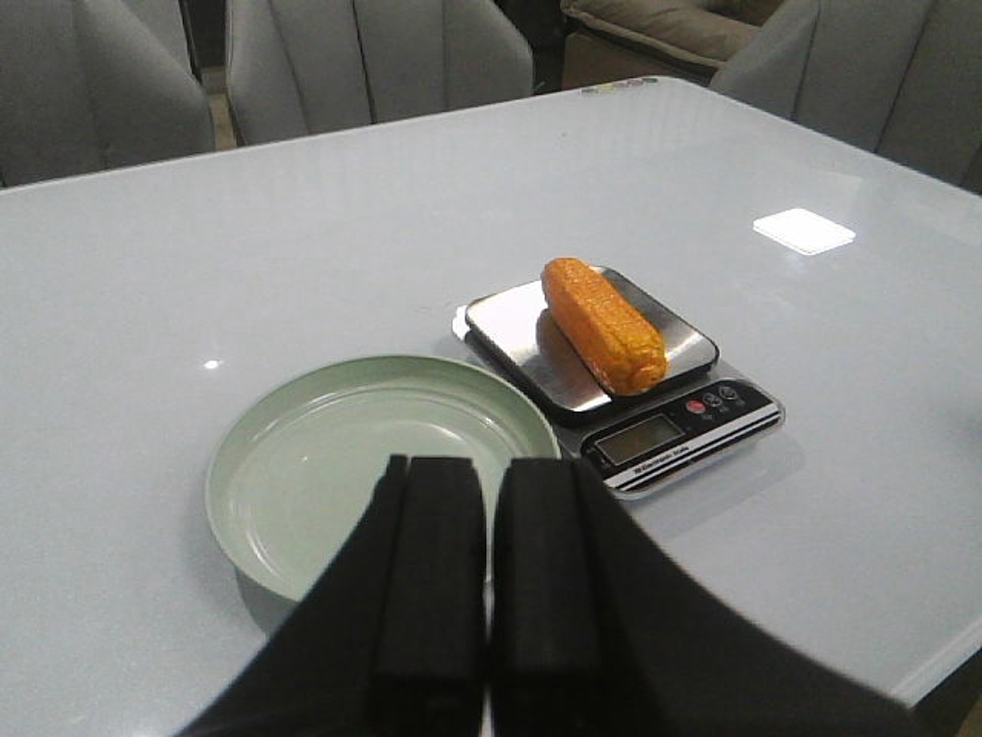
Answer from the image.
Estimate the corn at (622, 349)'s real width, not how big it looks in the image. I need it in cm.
Just about 4.4 cm.
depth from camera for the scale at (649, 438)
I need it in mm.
Roughly 458 mm.
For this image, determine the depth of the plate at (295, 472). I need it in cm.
Looks like 44.3 cm.
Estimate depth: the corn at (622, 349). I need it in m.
0.448 m from the camera.
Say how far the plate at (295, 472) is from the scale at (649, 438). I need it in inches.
approx 8.4 in
